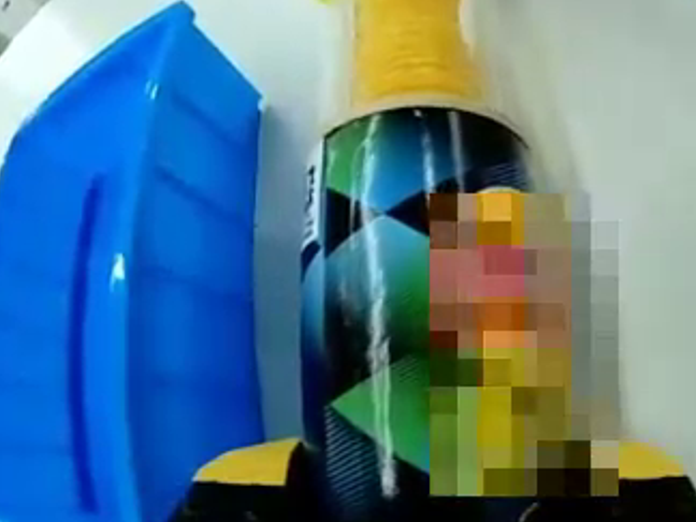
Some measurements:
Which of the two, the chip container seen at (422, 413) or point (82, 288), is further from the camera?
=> Point (82, 288)
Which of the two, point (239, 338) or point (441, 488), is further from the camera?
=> Point (239, 338)
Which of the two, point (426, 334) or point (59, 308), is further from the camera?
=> Point (59, 308)
